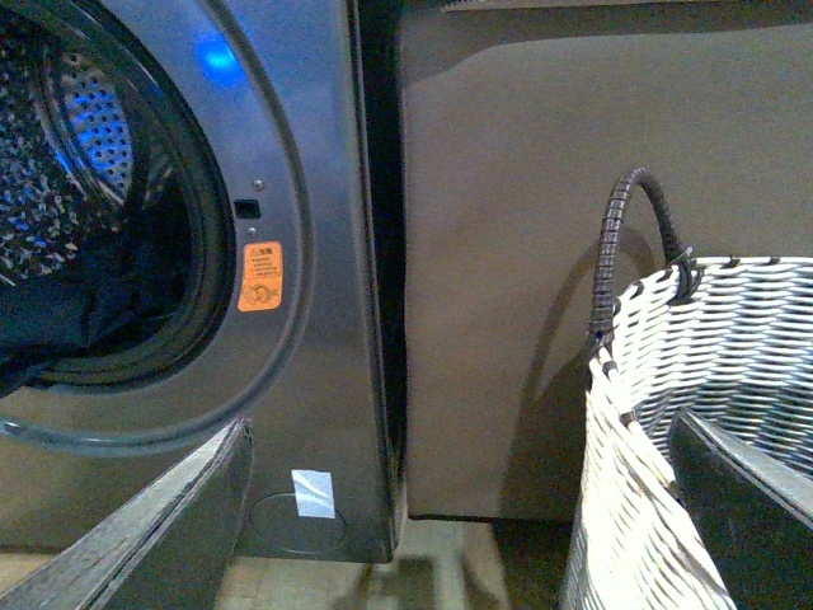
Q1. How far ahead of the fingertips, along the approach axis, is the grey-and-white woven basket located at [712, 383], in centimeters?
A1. About 23.6 cm, forward only.

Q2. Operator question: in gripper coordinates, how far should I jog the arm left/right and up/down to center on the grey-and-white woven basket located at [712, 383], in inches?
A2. You'd move 9.0 in right and 6.9 in down.

